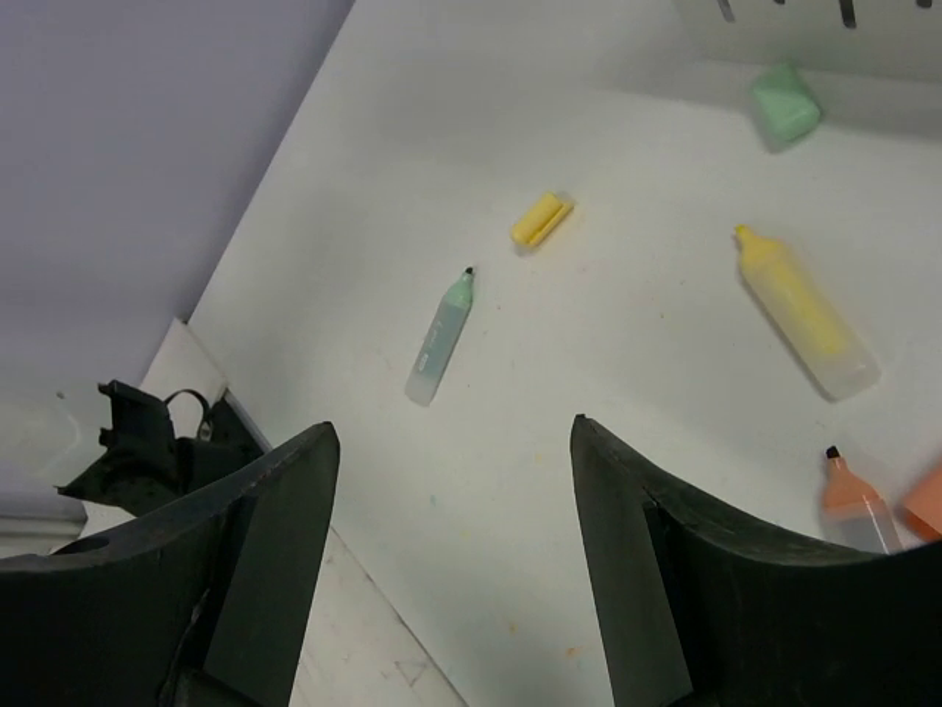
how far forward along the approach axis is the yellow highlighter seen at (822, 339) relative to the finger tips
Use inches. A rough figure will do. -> 4 inches
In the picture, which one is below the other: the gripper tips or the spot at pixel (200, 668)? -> the spot at pixel (200, 668)
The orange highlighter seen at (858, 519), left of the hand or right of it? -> right
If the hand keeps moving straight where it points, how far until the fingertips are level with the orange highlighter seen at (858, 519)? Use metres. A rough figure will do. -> 0.02 metres
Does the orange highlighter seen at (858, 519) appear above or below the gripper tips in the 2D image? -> below
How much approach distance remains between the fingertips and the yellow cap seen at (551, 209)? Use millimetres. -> 237 millimetres
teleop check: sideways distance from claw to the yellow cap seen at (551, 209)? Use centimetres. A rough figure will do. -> right by 6 centimetres
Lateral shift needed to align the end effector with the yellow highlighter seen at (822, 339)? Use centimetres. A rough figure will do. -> right by 17 centimetres
